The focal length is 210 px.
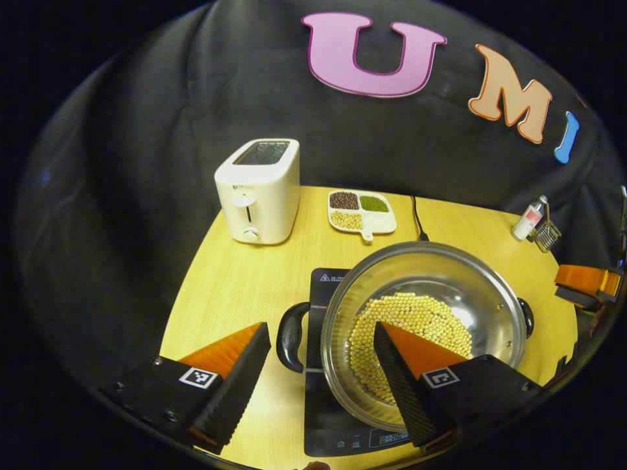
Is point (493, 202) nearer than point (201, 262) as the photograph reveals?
No

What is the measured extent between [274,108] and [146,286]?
1.962 ft

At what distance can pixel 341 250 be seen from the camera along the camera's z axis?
38.1 cm

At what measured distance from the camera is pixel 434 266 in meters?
0.230

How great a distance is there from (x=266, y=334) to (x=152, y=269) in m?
0.518

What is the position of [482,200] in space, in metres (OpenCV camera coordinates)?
(0.535, -0.132, 0.494)

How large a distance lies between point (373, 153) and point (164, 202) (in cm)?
52.9

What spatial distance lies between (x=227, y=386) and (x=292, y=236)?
34.3 centimetres

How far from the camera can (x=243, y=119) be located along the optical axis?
0.382m

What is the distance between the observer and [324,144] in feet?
1.410

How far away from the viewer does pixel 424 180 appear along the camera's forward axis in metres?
0.475

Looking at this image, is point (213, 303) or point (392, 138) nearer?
point (213, 303)

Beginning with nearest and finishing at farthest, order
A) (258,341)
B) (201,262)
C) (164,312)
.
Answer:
1. (258,341)
2. (201,262)
3. (164,312)

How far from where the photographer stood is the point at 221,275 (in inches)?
12.63

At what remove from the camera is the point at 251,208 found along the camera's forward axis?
1.007 ft

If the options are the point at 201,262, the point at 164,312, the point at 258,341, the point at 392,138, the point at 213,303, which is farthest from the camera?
the point at 164,312

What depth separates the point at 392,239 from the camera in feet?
1.349

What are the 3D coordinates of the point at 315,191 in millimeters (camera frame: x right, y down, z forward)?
(4, -123, 509)

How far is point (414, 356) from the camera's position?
3.44 inches

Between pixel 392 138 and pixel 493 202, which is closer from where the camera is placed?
pixel 392 138

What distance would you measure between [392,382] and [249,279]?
0.914 feet

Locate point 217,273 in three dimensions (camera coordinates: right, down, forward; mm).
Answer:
(-163, 74, 322)

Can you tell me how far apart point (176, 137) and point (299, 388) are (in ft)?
1.926
